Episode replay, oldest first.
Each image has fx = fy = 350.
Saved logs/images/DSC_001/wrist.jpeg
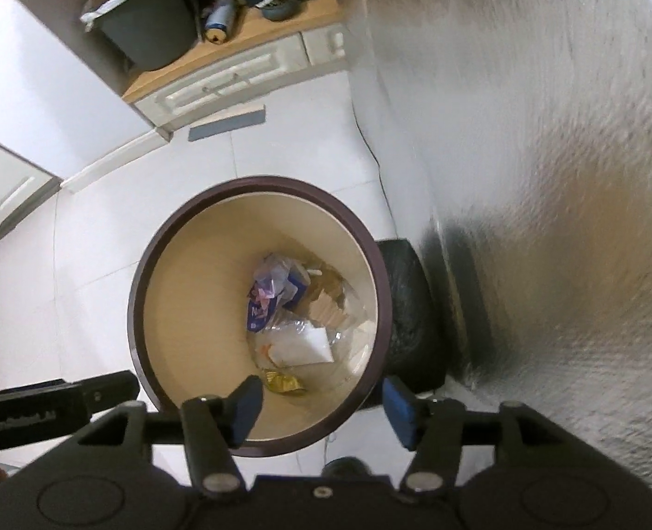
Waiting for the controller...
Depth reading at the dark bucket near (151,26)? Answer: 612 millimetres
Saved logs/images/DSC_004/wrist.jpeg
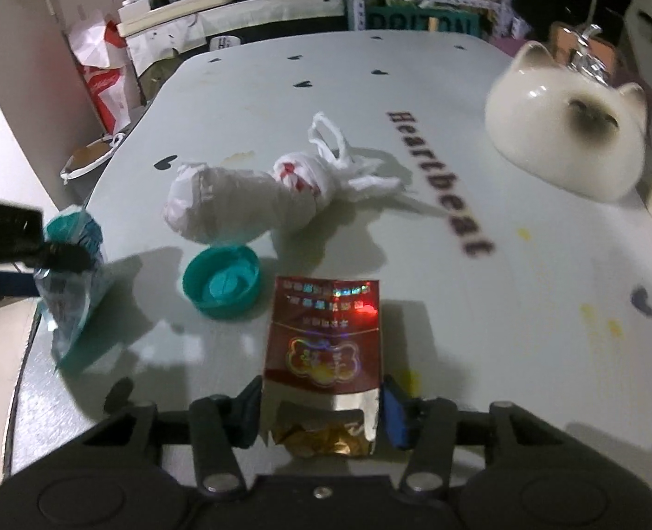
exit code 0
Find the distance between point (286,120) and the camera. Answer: 361 millimetres
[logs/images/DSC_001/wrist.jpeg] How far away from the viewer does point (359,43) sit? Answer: 508 millimetres
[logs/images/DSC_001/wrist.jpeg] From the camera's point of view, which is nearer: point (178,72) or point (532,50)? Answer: point (532,50)
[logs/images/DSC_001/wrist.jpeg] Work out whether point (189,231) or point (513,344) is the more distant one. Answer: point (189,231)
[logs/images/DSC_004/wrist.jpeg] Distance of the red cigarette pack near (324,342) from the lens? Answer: 139 millimetres
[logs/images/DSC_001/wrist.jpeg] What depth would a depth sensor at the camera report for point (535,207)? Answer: 156 millimetres
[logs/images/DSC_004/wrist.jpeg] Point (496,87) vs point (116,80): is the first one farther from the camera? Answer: no
